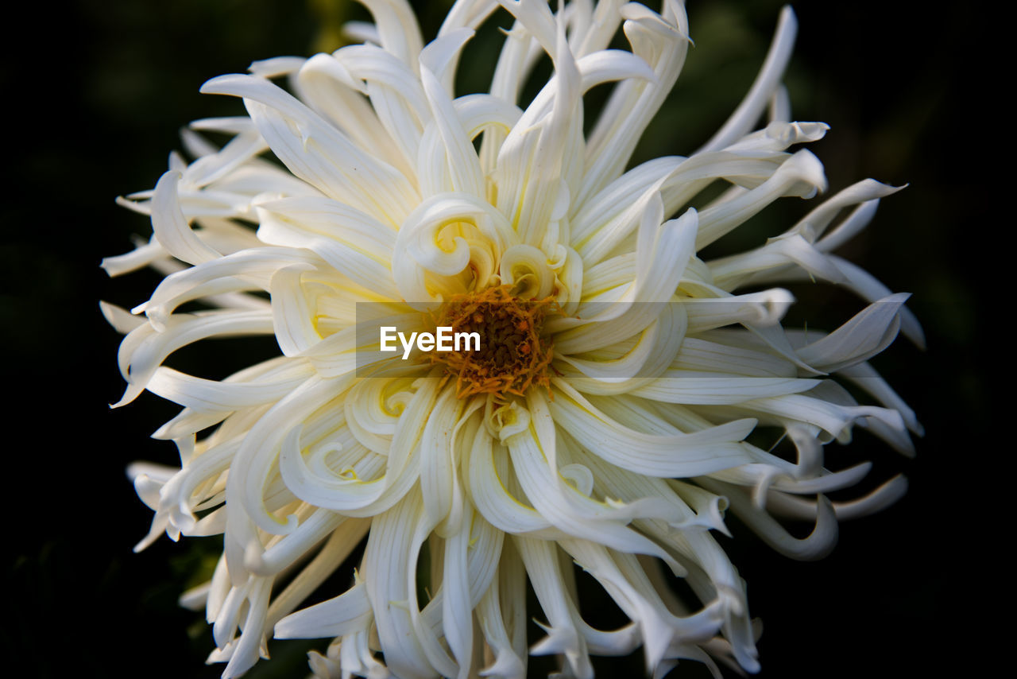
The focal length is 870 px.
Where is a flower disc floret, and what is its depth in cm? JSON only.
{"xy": [498, 342], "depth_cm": 12.8}
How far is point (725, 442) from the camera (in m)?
0.12
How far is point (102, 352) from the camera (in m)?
0.17
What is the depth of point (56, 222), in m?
0.17
